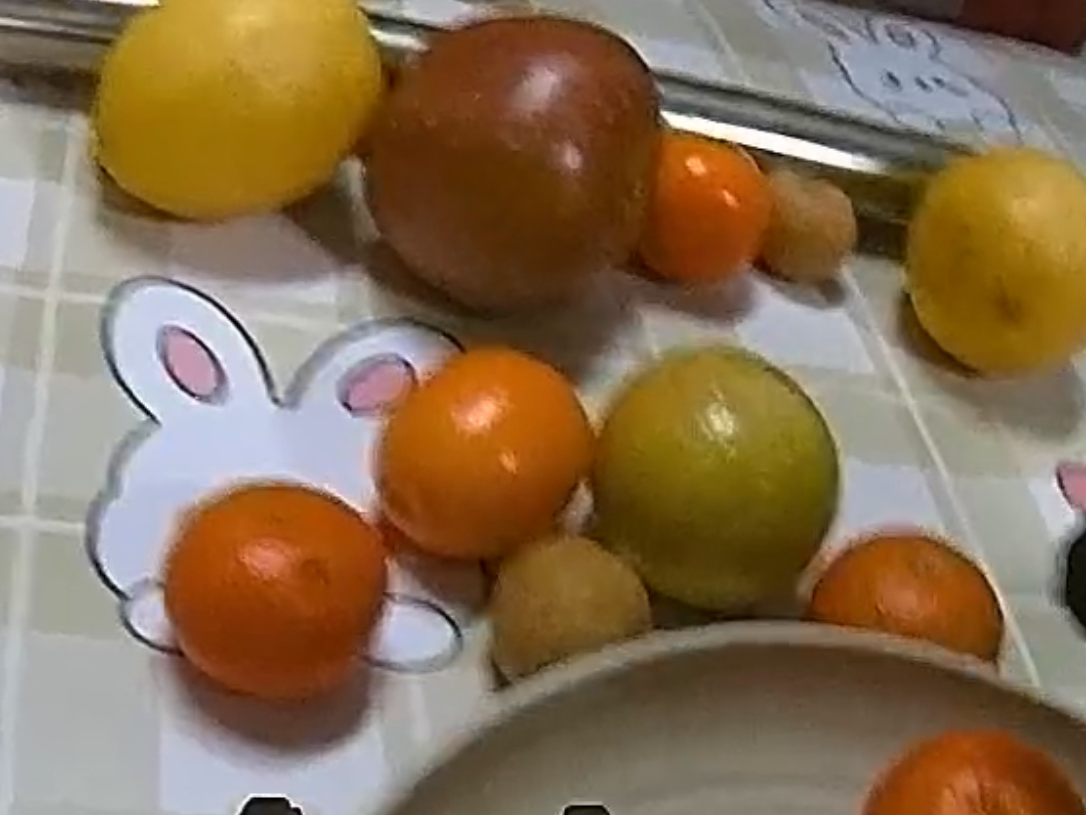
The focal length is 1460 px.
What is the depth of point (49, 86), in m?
0.329
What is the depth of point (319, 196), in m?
0.323
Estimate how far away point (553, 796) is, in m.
0.209
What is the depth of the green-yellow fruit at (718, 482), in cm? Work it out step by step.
Physical size ≈ 4.4 cm
Edge pixels: (599, 423), (825, 535)
Size in the image = √((825 − 599)² + (535 − 423)²) = 252 px
Depth = focal length × physical size ÷ size in the image = 1460 × 4.4 ÷ 252 = 25.5 cm
